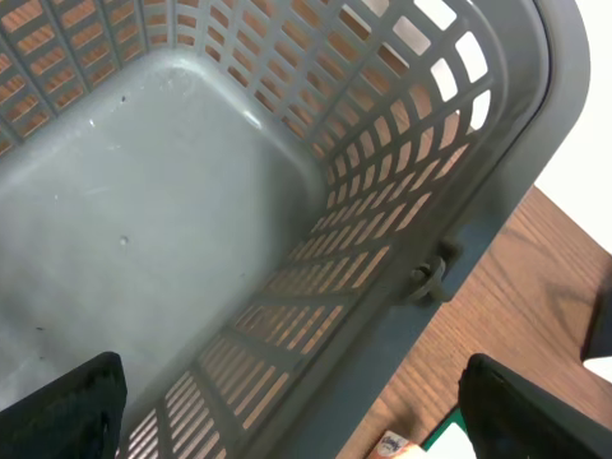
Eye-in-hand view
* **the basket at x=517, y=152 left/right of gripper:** Right.
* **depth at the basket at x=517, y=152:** 15.8cm.
